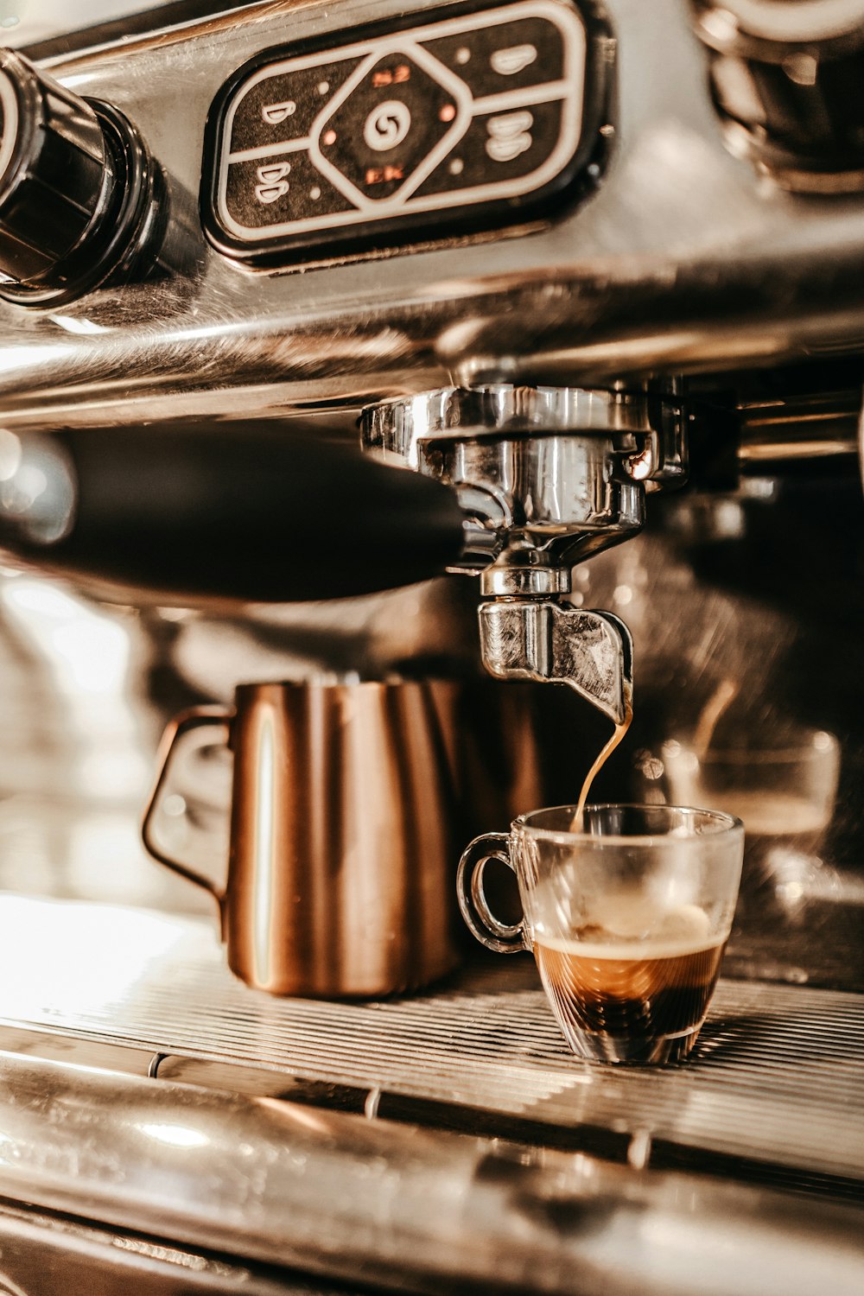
For the glass espresso cup, the width is 6.4 cm.
The stainless steel milk pitcher is approximately 8.8 cm in width.
